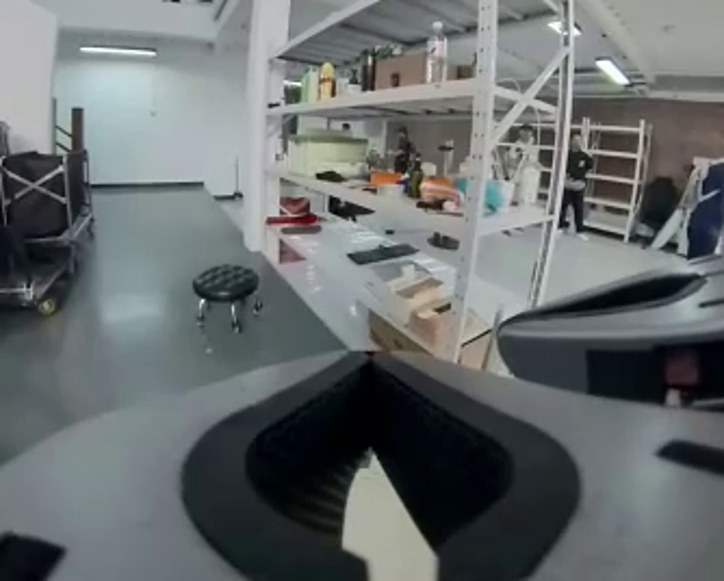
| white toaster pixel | not in the image |
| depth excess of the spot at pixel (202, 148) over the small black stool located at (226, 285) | 311 centimeters |
